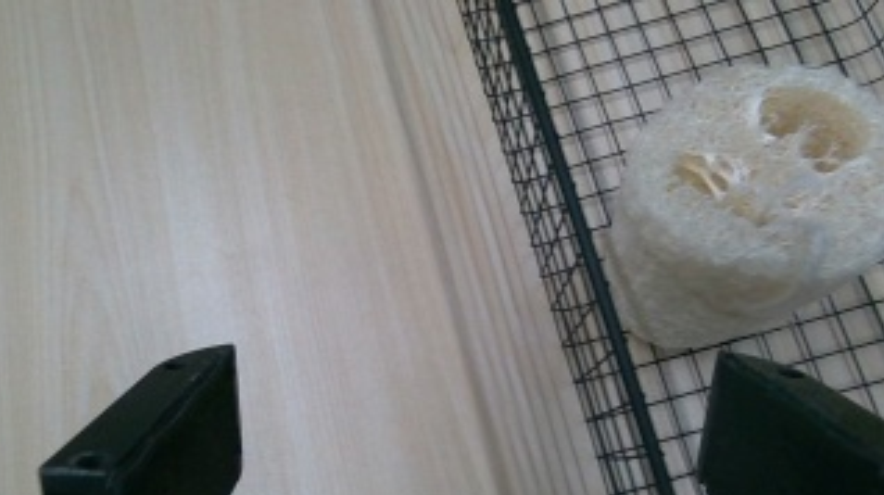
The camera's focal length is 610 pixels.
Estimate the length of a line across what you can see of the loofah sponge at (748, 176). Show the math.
Real size ≈ 6.2 cm
Edge pixels: (709, 77), (800, 304)
Apparent size = √((800 − 709)² + (304 − 77)²) = 245 px
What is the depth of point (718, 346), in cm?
21.1
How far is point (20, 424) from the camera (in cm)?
23.2
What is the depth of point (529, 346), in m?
0.22
